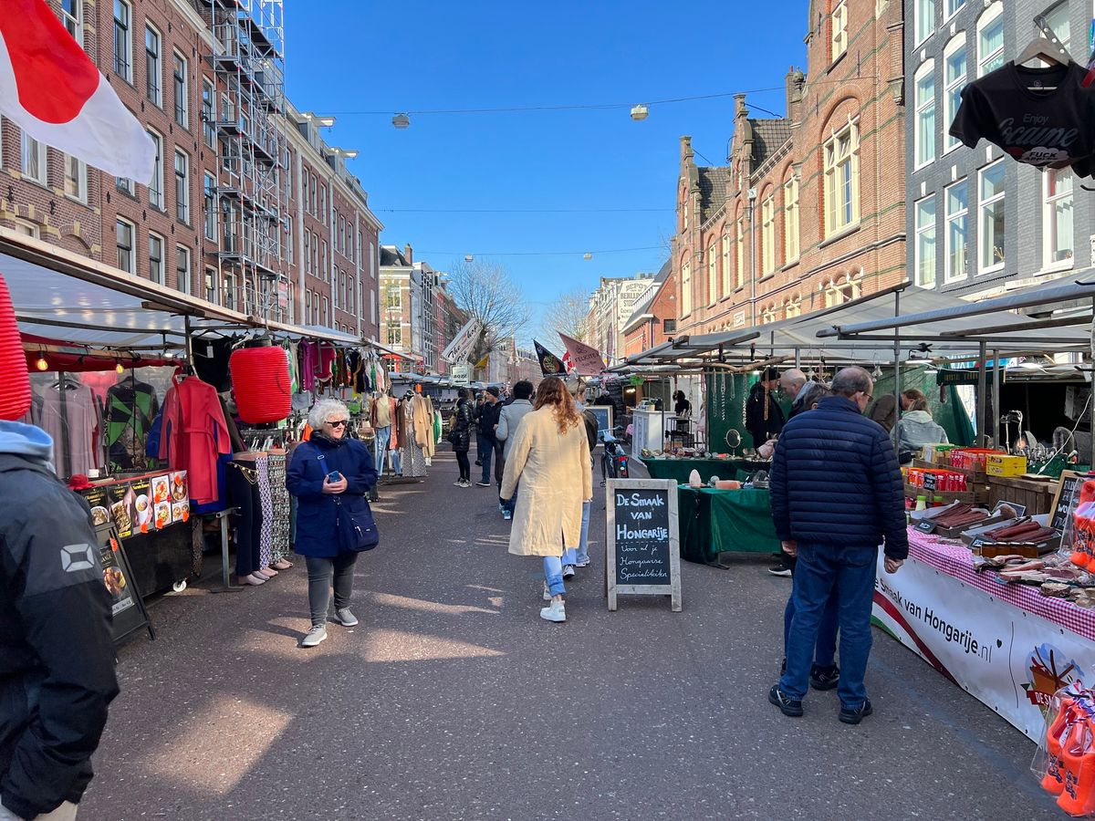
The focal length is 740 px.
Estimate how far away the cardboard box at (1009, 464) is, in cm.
532.4
